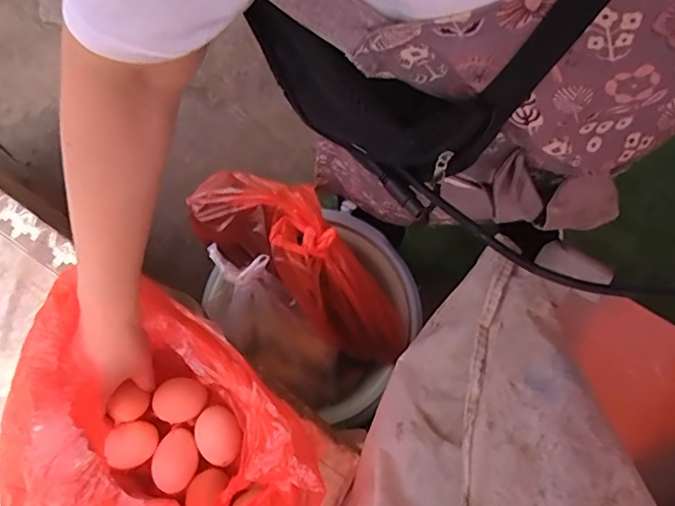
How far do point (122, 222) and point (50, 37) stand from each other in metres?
1.415

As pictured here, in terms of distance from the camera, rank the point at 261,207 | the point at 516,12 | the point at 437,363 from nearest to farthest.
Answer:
the point at 516,12 < the point at 437,363 < the point at 261,207

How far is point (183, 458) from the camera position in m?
0.536

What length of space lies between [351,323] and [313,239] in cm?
14.2

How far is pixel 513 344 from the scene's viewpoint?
1.457 feet

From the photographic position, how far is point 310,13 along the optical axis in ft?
0.800

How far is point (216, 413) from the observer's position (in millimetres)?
539

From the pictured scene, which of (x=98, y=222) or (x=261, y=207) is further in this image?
(x=261, y=207)

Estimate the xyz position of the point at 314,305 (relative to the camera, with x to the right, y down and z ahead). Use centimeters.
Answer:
(-3.3, 7.5, 78.7)

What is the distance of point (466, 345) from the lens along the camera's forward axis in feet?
1.612

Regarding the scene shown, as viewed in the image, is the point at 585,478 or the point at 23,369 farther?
the point at 23,369

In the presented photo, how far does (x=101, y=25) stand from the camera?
0.297m

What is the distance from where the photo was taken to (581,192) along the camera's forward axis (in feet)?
1.243

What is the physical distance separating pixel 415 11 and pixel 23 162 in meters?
1.507

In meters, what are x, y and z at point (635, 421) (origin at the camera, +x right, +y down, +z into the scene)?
(0.305, 0.173, 0.559)

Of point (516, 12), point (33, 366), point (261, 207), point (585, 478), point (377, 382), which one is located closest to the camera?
point (516, 12)

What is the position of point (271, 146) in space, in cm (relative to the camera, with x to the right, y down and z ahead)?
(-16.5, -26.7, 137.3)

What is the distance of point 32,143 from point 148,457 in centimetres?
123.7

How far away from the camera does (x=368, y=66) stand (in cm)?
26.2

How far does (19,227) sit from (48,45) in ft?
3.748

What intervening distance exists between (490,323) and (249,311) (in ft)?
1.246

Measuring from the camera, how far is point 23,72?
1478mm

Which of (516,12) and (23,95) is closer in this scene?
(516,12)
